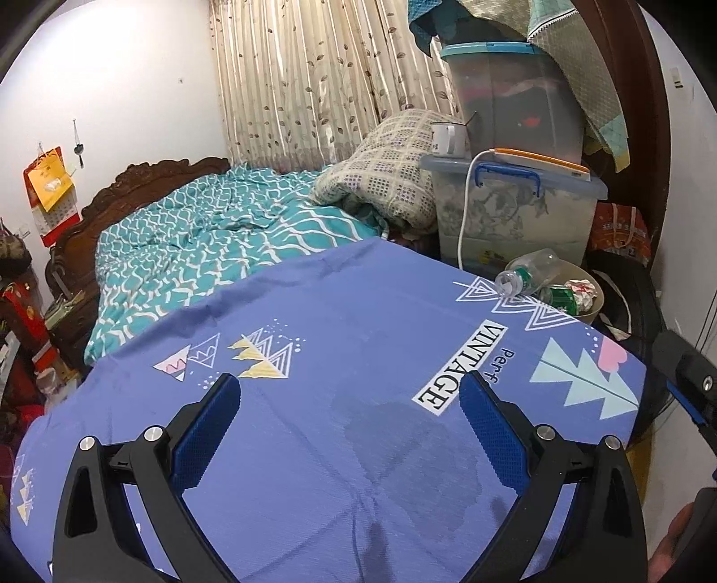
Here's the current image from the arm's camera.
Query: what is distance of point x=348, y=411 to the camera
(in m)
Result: Point x=348, y=411 sits 0.278 m from the camera.
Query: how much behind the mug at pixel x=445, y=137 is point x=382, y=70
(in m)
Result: With the mug at pixel x=445, y=137 set to zero depth, point x=382, y=70 sits at 0.486 m.
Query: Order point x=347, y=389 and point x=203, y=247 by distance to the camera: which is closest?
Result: In the comparison between point x=347, y=389 and point x=203, y=247, the closer to the camera is point x=347, y=389.
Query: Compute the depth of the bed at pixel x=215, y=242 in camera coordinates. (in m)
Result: The bed at pixel x=215, y=242 appears at a camera distance of 0.948 m.
